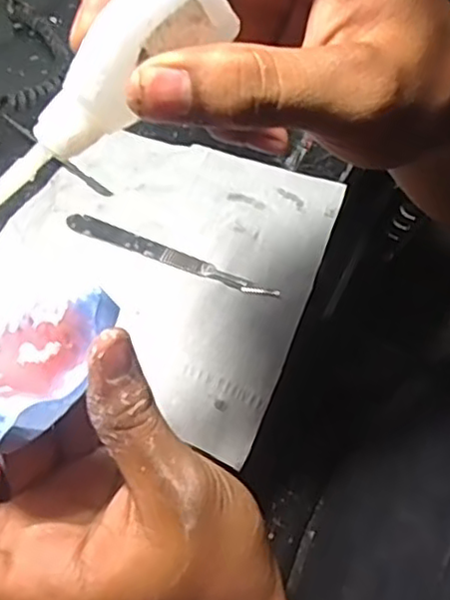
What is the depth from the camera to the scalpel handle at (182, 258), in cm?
38.1
